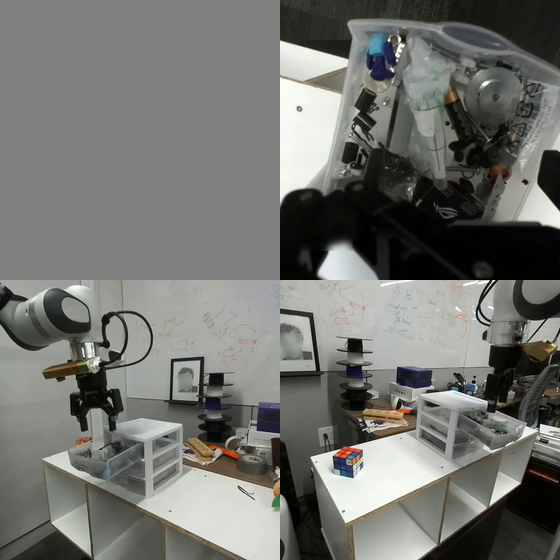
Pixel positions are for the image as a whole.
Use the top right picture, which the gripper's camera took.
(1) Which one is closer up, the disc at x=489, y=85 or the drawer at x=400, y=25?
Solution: The drawer.
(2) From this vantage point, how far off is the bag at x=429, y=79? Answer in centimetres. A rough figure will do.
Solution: 21 cm.
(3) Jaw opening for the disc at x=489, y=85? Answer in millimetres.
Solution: 40 mm.
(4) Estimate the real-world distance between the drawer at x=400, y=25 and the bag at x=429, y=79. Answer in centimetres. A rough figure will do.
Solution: 4 cm.
